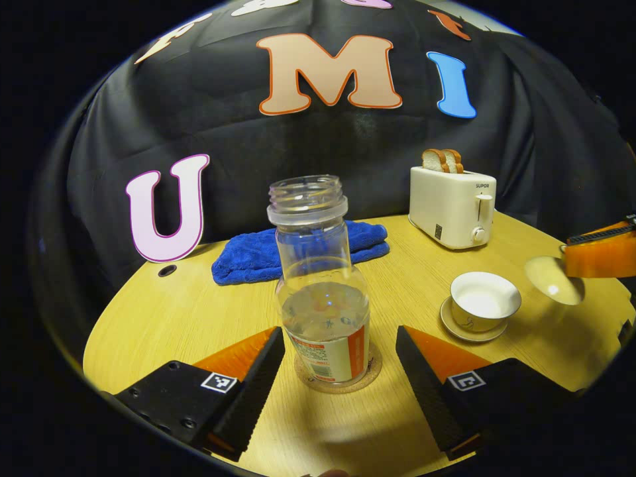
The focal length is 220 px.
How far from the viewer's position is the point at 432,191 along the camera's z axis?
360mm

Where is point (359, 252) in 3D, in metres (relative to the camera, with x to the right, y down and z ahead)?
(0.069, 0.027, 0.349)

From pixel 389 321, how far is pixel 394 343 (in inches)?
1.37

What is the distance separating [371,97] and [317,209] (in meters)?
0.501

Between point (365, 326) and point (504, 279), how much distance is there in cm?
18.6

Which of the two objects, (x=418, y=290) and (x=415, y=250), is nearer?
(x=418, y=290)

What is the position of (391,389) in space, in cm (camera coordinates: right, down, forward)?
(5.9, 15.0, 13.1)

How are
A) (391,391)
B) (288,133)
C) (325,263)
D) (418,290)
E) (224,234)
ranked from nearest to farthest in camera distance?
(325,263)
(391,391)
(418,290)
(288,133)
(224,234)

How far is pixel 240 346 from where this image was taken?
0.109 meters

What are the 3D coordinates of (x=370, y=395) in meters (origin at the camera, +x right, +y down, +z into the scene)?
(0.040, 0.152, 0.130)

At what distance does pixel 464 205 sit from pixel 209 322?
44.8 centimetres

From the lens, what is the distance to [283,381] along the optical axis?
0.504ft

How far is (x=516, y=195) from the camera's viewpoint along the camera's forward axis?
0.514 metres

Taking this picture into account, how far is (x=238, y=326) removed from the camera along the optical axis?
233 millimetres

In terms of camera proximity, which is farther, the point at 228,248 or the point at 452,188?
the point at 228,248

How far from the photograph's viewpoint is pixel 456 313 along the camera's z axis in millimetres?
165

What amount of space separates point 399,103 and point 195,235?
616mm

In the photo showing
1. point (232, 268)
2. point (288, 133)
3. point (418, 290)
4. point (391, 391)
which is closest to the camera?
point (391, 391)

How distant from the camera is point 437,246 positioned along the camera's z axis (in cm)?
37.2

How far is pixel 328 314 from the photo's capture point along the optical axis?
0.098m

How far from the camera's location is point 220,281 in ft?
1.042

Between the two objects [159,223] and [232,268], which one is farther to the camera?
[159,223]

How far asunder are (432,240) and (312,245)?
392 millimetres
